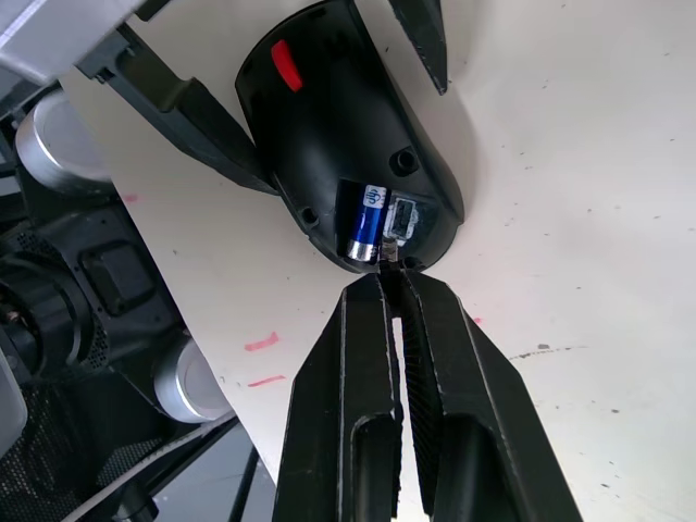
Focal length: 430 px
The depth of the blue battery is 6.3 inches.
